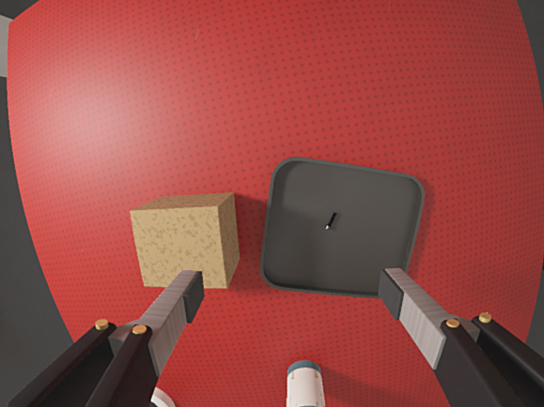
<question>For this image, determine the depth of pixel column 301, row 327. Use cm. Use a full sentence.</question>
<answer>Pixel column 301, row 327 has a depth from the camera of 32.8 cm.</answer>
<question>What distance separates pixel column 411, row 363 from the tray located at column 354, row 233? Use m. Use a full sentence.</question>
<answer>The distance from pixel column 411, row 363 to the tray located at column 354, row 233 is 0.223 m.</answer>
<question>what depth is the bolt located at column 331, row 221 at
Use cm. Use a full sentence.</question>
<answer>Relative to the camera, the bolt located at column 331, row 221 sits at a depth of 29.3 cm.</answer>
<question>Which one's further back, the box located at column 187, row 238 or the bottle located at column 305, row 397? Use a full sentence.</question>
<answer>Given the box located at column 187, row 238 and the bottle located at column 305, row 397, the farther one from the lens is the bottle.</answer>
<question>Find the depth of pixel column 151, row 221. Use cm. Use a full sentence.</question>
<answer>From the lens, pixel column 151, row 221 is about 23.5 cm away.</answer>
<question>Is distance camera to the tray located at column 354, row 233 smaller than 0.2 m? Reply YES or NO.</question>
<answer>NO</answer>
